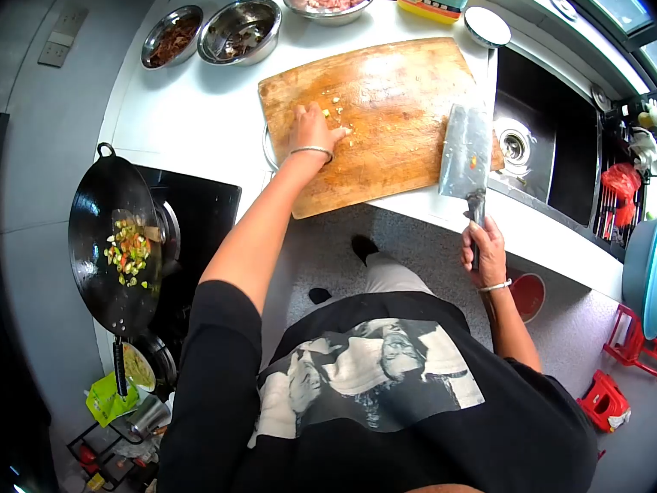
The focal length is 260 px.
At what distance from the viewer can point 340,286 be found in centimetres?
137.1

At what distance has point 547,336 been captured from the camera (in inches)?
46.77

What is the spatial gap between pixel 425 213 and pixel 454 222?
6.1cm

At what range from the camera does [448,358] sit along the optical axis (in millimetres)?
215

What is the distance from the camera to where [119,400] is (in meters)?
0.599

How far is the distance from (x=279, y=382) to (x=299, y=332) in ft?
0.465

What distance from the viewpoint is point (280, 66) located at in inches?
18.95

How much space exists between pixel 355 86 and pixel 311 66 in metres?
0.105

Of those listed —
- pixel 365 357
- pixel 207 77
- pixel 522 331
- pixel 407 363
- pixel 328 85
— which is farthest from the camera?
pixel 207 77

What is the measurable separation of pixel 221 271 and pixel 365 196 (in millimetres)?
299

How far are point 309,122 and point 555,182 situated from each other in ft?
2.588

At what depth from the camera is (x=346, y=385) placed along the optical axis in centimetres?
22.3

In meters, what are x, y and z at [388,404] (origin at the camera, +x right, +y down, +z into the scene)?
(0.051, 0.130, 0.185)

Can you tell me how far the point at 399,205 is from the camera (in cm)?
48.0

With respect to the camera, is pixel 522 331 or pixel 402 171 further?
pixel 402 171

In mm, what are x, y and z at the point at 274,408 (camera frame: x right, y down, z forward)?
(-46, 137, 190)

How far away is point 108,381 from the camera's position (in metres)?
0.602

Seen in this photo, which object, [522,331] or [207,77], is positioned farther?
[207,77]

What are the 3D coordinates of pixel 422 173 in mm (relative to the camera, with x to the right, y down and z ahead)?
(173, -135, 452)

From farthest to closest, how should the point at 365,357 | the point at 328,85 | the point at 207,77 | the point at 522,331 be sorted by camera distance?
the point at 207,77, the point at 328,85, the point at 522,331, the point at 365,357

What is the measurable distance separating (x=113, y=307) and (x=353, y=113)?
0.680 m

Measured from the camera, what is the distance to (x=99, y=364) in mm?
624
